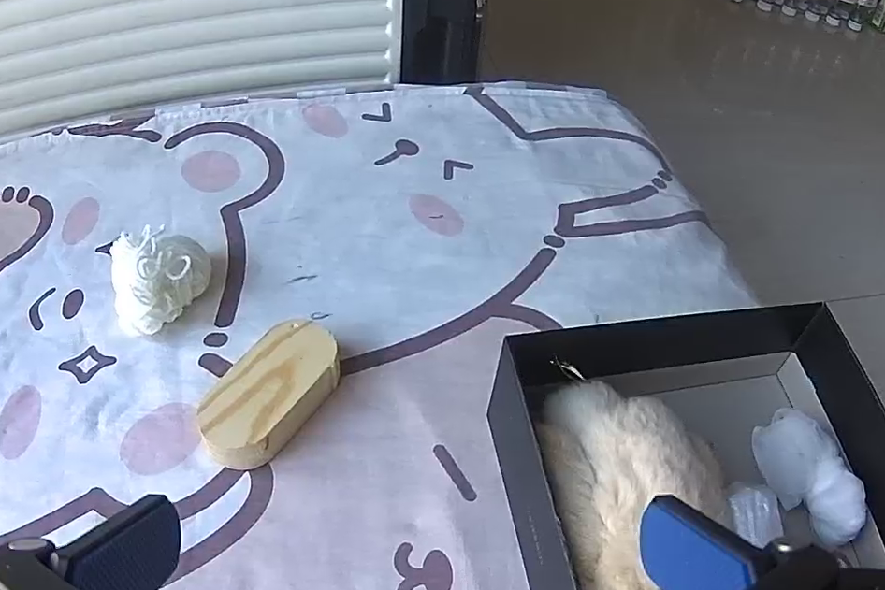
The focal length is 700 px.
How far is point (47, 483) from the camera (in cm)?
34.2
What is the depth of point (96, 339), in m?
0.404
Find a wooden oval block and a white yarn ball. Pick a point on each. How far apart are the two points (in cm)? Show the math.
Wooden oval block: at (272, 392), depth ≈ 35.8 cm
White yarn ball: at (155, 280), depth ≈ 38.3 cm
Gap in the image plane ≈ 9.7 cm
Depth gap = 38.3 - 35.8 = 2.5 cm
Straight-line distance = √(gap in the image plane² + depth gap²) = √(9.7² + 2.5²) = 10.0 cm
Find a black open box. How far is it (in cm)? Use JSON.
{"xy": [674, 333], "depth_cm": 34.7}
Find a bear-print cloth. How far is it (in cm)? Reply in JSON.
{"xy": [319, 181], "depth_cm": 49.9}
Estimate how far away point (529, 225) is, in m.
0.475
